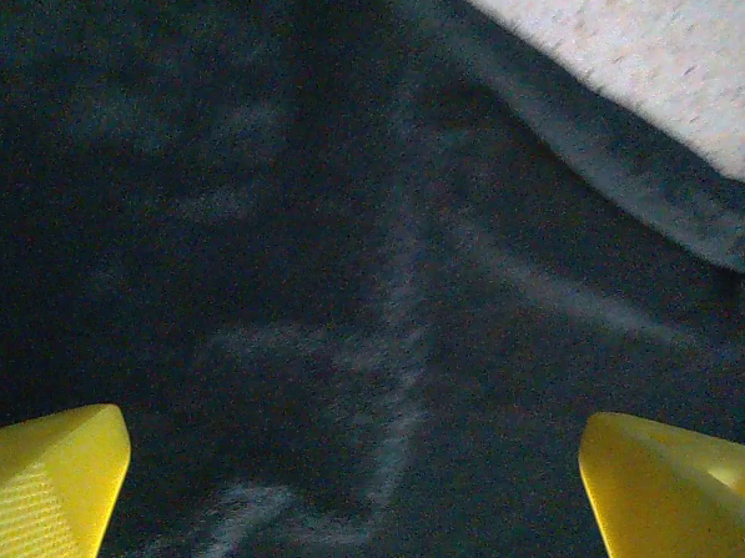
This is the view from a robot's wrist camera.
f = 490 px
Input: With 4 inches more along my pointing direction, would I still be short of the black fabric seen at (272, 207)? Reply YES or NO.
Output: NO
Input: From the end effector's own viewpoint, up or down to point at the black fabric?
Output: up
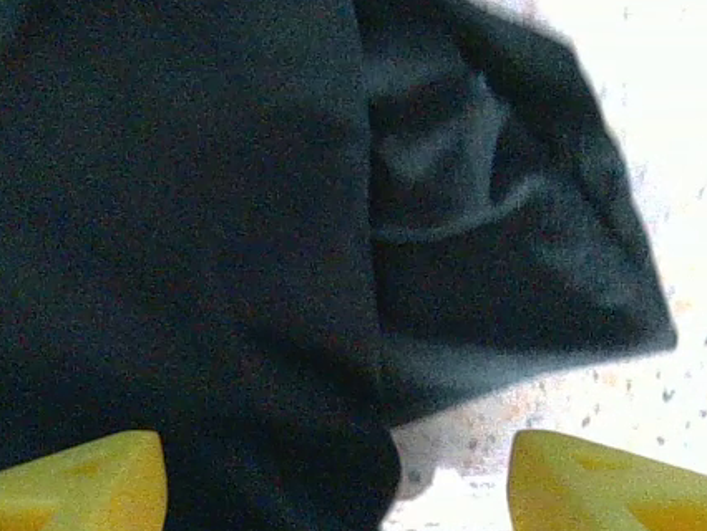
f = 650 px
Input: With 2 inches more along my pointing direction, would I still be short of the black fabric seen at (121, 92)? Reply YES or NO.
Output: YES
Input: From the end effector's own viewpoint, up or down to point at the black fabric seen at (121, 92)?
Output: up
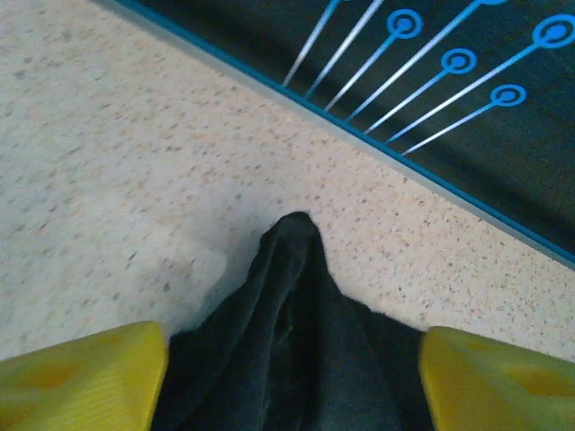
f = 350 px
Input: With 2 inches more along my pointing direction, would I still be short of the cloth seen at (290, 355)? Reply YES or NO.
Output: YES
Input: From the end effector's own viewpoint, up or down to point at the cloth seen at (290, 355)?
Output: down
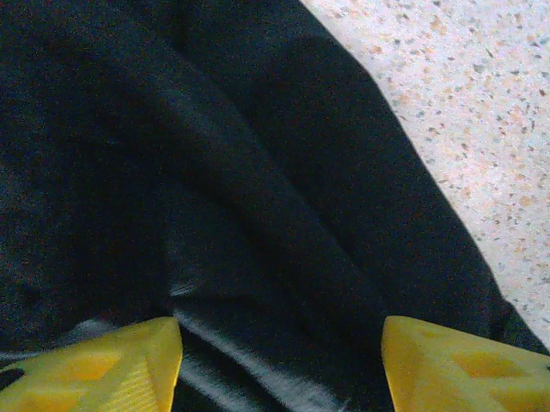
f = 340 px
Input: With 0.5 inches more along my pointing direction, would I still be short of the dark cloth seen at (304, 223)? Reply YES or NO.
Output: YES
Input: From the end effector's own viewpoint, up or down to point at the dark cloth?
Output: up
